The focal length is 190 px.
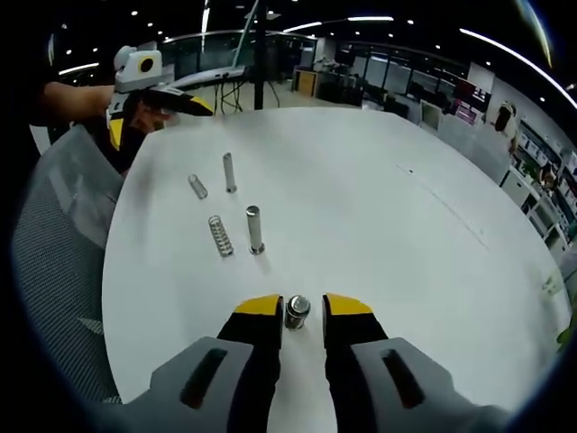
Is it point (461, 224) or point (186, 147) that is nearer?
point (461, 224)

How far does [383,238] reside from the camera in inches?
9.02

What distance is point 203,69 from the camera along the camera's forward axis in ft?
11.71

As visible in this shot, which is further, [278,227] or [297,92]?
[297,92]

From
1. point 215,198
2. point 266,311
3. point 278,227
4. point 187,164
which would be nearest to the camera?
point 266,311

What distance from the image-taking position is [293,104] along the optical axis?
3681mm

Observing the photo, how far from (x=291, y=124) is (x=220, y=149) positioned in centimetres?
23.6

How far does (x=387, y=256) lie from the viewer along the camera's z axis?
209 millimetres

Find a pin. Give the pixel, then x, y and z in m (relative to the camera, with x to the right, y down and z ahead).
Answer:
(297, 311), at (0.001, 0.063, 0.111)

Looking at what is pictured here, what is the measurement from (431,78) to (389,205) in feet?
17.58

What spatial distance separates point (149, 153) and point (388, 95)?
17.129ft

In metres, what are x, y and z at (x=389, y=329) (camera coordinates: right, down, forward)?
(0.090, 0.112, 0.144)

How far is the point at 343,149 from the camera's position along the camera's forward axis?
0.41 m

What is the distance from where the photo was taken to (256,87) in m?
0.61

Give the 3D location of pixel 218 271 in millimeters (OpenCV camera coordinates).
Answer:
(-79, 59, 177)

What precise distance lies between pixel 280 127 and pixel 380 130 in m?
0.38

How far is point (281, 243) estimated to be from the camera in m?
0.21

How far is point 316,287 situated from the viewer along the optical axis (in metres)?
0.18
